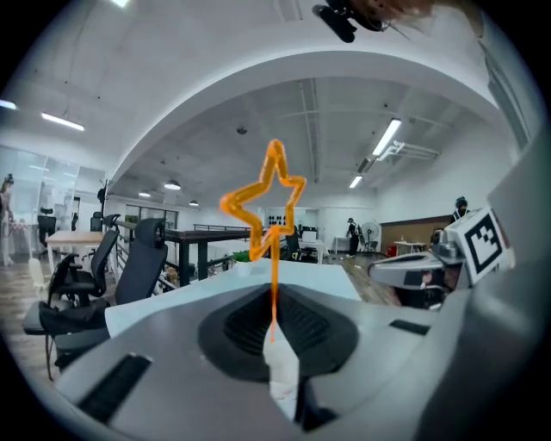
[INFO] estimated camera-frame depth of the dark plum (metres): not in view
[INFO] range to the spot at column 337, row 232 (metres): 5.14
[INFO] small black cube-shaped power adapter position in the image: no small black cube-shaped power adapter visible
